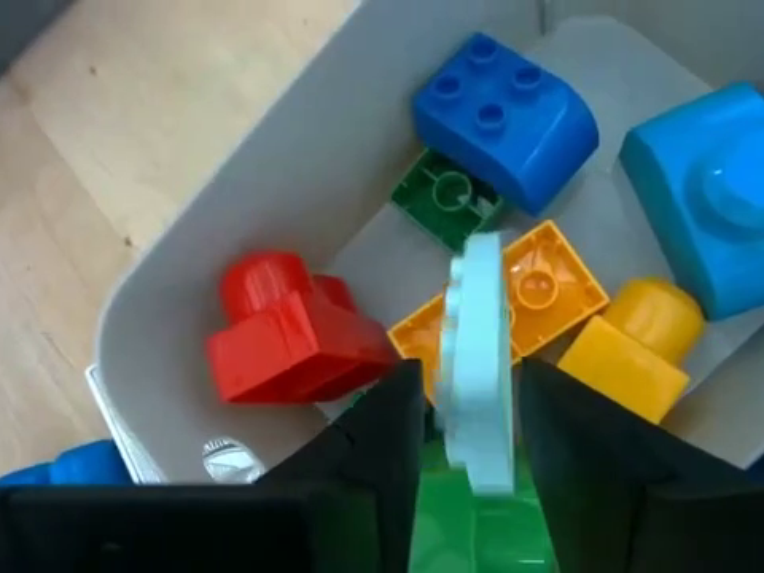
Question: Someone faces the lens and wants the red brick at column 287, row 344. Starting from the light blue block at column 476, row 344, which way should they reach, their left or right?
Answer: right

Question: Suppose the light blue block at column 476, row 344 and the red brick at column 287, row 344 switched positions. On which side of the light blue block at column 476, row 344 would the red brick at column 287, row 344 then be, left or right?
Answer: right

Question: Would `dist(the light blue block at column 476, row 344) < dist(the blue brick at column 505, row 109)` evaluate to true, with dist measured from the camera?
Answer: yes

Question: If the grey bin at column 188, row 279 were nudged toward the picture's centre line, which way would it travel, right or left?
Answer: right

